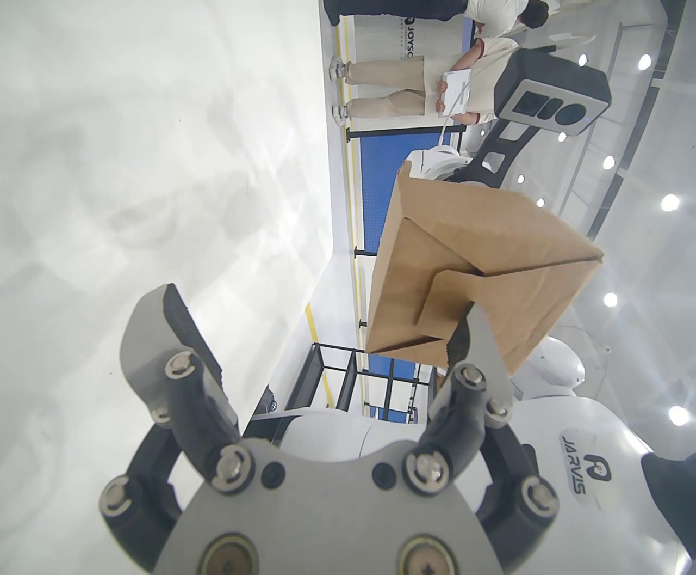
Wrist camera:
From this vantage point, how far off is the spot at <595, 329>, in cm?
357.2 cm
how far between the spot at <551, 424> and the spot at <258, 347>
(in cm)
44.7 cm
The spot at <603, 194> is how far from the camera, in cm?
343.5 cm
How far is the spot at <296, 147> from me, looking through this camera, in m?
0.438 m
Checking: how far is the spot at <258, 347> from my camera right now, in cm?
40.2 cm
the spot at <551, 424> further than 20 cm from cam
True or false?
true
